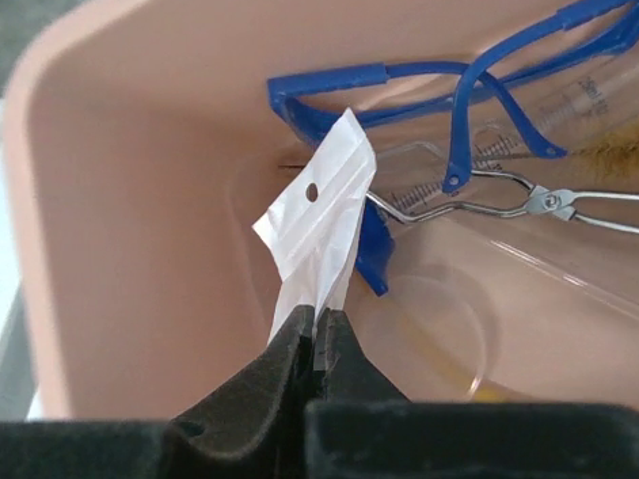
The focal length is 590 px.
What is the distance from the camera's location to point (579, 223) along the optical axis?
0.24m

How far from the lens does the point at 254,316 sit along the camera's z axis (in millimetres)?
250

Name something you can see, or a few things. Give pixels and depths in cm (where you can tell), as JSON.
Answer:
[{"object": "glasses", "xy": [518, 61]}, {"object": "bin", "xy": [111, 238], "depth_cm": 19.0}]

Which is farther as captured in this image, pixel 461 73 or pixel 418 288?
pixel 418 288

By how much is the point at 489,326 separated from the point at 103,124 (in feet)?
0.57

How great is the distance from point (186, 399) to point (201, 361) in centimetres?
1.7

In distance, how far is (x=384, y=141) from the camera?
10.19 inches

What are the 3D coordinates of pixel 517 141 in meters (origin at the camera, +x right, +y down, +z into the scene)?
(0.086, -0.042, 0.252)

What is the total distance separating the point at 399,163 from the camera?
0.853ft

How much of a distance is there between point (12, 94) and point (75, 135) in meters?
0.02

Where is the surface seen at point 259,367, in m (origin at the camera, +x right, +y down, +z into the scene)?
(-0.010, 0.022, 0.102)

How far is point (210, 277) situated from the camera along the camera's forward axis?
0.23m

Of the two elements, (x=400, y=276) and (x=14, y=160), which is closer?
(x=14, y=160)

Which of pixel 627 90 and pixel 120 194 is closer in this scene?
pixel 120 194

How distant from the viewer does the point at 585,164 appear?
0.23 metres

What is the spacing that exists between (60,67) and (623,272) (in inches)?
8.66

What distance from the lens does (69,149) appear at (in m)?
0.19

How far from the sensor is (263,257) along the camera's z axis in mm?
263
